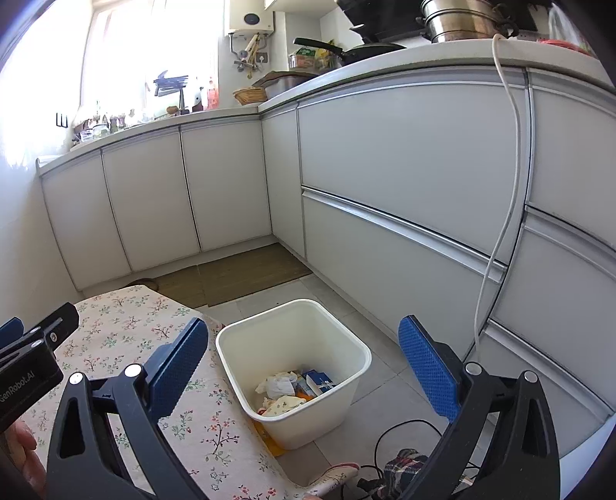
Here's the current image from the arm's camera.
(1) the camera and the spot at (125, 308) less than 34 centimetres apart?
Solution: No
(2) Tell me the distance from the viewpoint to the spot at (167, 273). A rough figure will do. Spell it out.
Solution: One hundred twelve centimetres
(3) Identify whichever of the blue carton at (317, 380) and the white bin at (308, 407) lies farther from the camera.
Solution: The blue carton
(4) which is nearer, the spot at (240, 73) or the spot at (356, 419)
Solution: The spot at (356, 419)
